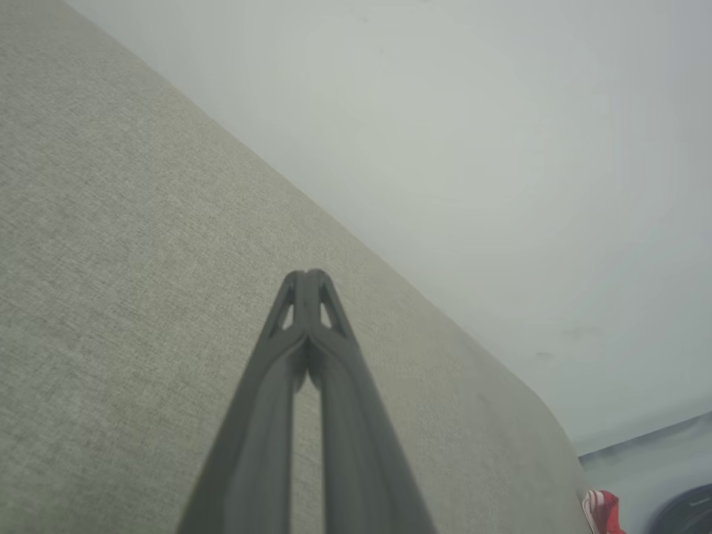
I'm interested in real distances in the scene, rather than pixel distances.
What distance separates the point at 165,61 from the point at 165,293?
47.7cm

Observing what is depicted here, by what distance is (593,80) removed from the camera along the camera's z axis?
544mm

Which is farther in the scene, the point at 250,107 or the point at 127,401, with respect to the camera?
the point at 250,107

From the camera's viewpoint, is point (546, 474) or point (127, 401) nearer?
point (127, 401)

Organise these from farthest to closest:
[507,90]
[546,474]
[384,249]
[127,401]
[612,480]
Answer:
[612,480]
[384,249]
[507,90]
[546,474]
[127,401]

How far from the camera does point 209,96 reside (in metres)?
0.54

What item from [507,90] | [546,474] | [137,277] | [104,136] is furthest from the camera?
[507,90]

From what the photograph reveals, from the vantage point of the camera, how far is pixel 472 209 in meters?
0.67

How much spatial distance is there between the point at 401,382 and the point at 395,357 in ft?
0.08

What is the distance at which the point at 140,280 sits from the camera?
0.20 m

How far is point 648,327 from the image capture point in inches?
33.11

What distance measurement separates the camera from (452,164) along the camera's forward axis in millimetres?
615

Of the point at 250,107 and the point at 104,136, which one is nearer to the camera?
the point at 104,136

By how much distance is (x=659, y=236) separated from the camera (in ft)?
2.31

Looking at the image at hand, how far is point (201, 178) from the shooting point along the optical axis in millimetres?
291

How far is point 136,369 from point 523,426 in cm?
48.4

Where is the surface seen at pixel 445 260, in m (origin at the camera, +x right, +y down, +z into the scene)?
(0.172, -0.014, 0.730)

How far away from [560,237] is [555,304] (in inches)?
6.64

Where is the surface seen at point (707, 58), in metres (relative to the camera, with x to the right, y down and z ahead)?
(0.503, -0.296, 0.525)

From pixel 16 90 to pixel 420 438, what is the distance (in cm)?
38.5

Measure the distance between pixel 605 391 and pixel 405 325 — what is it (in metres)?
0.84

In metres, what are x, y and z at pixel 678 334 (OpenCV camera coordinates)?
(0.714, 0.151, 0.856)

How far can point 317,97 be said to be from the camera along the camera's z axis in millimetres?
546
